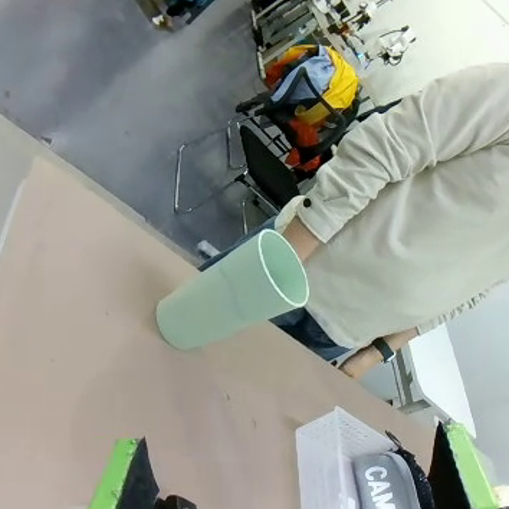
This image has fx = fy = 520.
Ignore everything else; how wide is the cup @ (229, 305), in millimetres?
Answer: 74mm.
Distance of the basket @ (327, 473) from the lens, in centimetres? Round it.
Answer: 65cm.
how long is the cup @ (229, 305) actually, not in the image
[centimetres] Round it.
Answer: 17cm.
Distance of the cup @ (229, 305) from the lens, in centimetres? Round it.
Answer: 53cm.
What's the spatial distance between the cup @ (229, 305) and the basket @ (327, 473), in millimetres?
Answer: 284mm.
